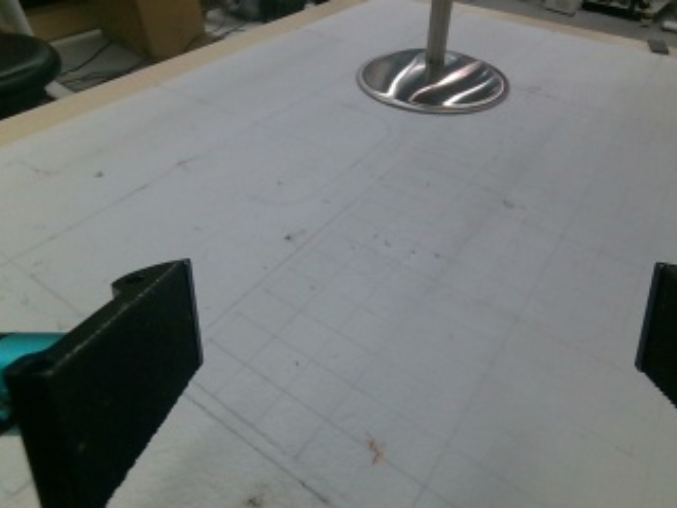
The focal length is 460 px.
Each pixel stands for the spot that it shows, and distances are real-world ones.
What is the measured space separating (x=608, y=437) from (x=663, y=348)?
146 millimetres

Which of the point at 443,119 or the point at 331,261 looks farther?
the point at 443,119

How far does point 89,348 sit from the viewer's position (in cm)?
6.4

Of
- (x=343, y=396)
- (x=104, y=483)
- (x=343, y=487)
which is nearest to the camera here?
(x=104, y=483)

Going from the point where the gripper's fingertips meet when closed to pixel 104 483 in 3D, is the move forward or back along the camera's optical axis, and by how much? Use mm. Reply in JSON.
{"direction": "back", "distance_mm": 46}

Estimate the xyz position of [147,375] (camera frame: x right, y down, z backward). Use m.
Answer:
(-0.030, 0.019, -0.076)

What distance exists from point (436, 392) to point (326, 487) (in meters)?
0.062

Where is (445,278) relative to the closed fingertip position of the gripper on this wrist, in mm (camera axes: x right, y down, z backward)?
(42, 6, -142)

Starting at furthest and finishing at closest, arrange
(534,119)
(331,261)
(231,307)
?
(534,119) → (331,261) → (231,307)

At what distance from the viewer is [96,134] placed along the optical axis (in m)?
0.375

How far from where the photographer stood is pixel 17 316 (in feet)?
0.792

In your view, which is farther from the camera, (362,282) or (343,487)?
(362,282)

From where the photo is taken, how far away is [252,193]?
0.315 m

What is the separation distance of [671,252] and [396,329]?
181 millimetres

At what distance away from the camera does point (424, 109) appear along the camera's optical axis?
0.396m

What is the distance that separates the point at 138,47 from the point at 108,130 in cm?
195.8

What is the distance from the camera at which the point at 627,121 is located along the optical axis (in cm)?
38.5

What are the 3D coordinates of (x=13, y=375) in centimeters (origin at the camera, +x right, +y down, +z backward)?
(-3.7, 1.4, -5.6)

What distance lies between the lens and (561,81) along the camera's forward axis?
1.464 feet

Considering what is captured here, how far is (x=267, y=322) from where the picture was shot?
23.5 centimetres

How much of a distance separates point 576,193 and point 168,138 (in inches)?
12.18

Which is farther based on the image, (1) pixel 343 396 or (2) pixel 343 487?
(1) pixel 343 396

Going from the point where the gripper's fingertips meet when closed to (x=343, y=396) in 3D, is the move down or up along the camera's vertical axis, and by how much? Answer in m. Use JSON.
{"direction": "down", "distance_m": 0.056}

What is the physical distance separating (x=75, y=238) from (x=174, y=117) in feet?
0.503

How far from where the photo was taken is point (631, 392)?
199mm

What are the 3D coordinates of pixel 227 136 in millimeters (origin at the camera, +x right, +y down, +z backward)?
(-87, -93, -371)

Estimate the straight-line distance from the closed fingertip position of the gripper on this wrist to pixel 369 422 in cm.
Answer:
10.4
